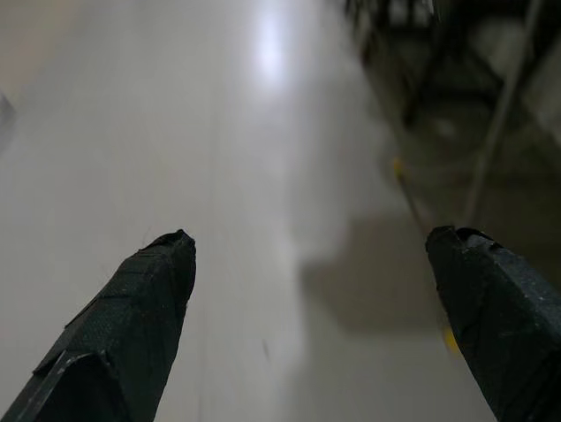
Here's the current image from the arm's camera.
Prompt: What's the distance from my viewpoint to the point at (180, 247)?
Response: 9.6 centimetres

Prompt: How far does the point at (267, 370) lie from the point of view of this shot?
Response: 77.5 centimetres

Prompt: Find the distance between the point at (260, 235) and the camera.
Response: 94.9 centimetres

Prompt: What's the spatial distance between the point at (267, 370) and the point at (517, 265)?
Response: 78.0 centimetres

